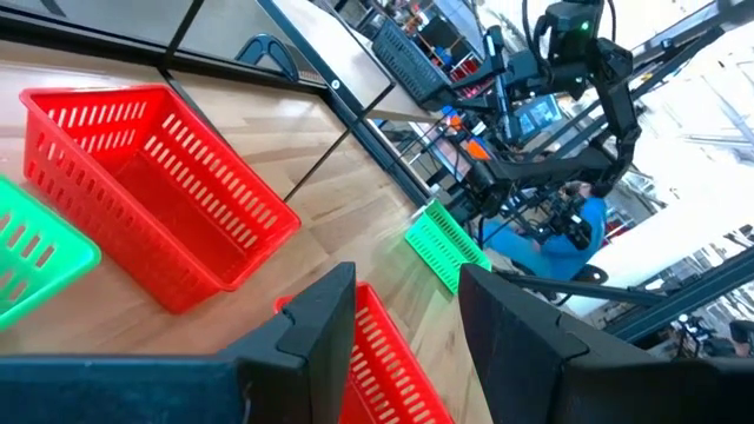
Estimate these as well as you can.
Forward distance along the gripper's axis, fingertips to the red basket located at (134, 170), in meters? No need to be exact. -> 0.19 meters ahead.
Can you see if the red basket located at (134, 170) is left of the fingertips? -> yes
